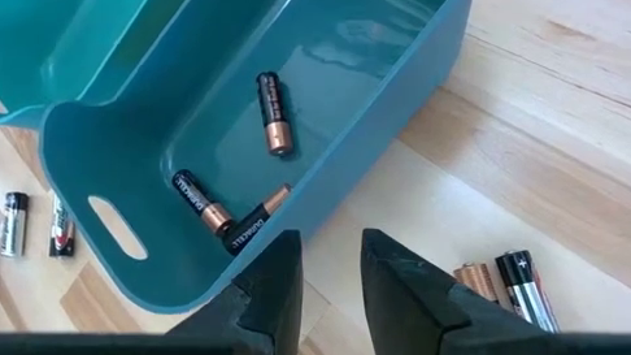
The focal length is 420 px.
**Question:** Compute the depth of point (x=139, y=202) in camera coordinates.
A. 0.229 m
B. 0.159 m
**Answer:** A.

**Question:** How far is point (x=139, y=202) away from point (x=574, y=98)?
A. 0.406 m
B. 0.224 m
**Answer:** B.

**Question:** Compared with point (x=574, y=98), is point (x=301, y=150) farther from the camera?
A. No
B. Yes
**Answer:** B.

**Question:** Seen from the camera, which is farther off, point (x=396, y=142) or point (x=535, y=239)?
A. point (x=396, y=142)
B. point (x=535, y=239)
**Answer:** A.

**Question:** whats closer to the camera point (x=91, y=60) or point (x=100, y=152)
A. point (x=91, y=60)
B. point (x=100, y=152)
**Answer:** B.

**Question:** Tell me the distance between point (x=100, y=152) and point (x=91, y=60).
A. 0.020 m
B. 0.071 m
C. 0.037 m
D. 0.134 m
**Answer:** D.

